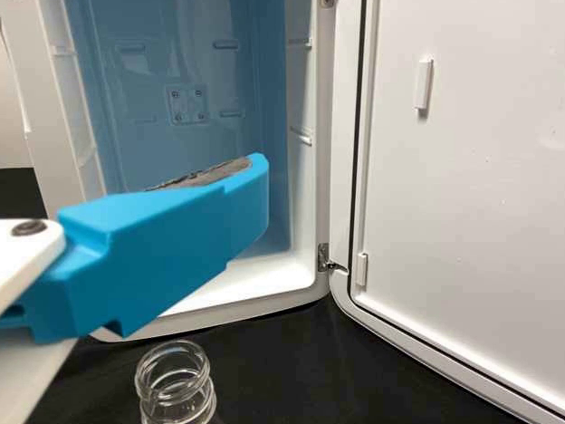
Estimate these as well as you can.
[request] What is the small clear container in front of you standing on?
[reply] It is standing on the black surface in front of the open cabinet.
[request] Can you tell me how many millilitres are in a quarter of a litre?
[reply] There are 250 millilitres in a quarter of a litre.
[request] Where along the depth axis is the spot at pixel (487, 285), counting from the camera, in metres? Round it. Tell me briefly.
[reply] The distance from the camera to the spot at pixel (487, 285) is 0.30 m.
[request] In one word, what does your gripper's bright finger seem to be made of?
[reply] Plastic
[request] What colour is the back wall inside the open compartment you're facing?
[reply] Blue
